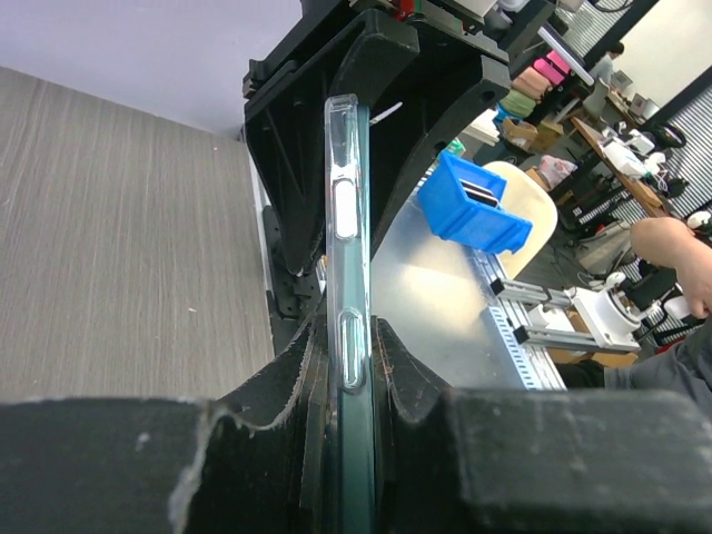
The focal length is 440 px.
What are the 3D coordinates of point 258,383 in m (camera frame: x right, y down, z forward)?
(-0.020, 0.023, 0.087)

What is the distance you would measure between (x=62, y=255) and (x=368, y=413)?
0.483 metres

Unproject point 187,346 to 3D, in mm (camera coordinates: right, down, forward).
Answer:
(-184, 84, 473)

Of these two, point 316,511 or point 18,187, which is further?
point 18,187

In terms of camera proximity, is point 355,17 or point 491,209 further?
point 491,209

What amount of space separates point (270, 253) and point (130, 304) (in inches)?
8.05

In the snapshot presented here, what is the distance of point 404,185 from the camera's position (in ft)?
0.701

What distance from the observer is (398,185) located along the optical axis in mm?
212

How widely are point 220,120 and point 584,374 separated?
0.995 m

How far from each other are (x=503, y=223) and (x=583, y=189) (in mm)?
3457

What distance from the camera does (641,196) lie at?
8.043ft

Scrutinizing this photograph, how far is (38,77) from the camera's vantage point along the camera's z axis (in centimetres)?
59.4

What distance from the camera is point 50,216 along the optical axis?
47.9cm

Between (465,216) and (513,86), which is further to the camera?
(513,86)

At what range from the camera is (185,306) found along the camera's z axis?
1.648 ft

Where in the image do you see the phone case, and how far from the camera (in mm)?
[346,223], 121 mm

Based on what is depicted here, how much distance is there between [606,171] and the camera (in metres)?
3.645

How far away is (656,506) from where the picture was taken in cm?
2.9
